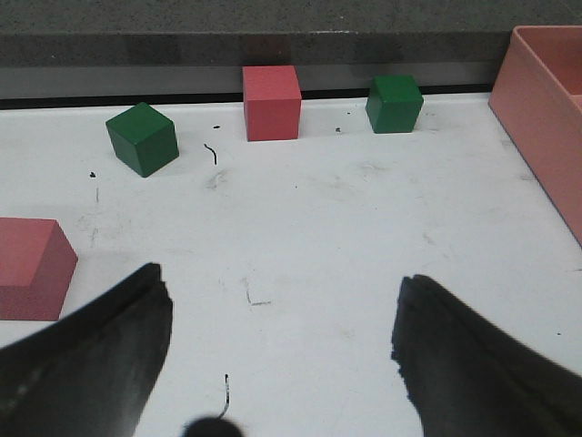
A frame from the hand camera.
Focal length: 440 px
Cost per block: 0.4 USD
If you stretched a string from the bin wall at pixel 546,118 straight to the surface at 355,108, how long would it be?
About 8.4 inches
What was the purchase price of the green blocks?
The purchase price of the green blocks cannot be determined from the photo.
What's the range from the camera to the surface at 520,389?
About 2.7 inches
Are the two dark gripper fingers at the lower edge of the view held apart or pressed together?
Held apart.
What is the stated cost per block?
The stated cost per block is 0.4 USD.
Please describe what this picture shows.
The picture shows several red and green blocks on a marked white surface, with part of a reddish-pink container at the right and dark gripper fingers in the foreground.
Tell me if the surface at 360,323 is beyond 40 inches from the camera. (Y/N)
N
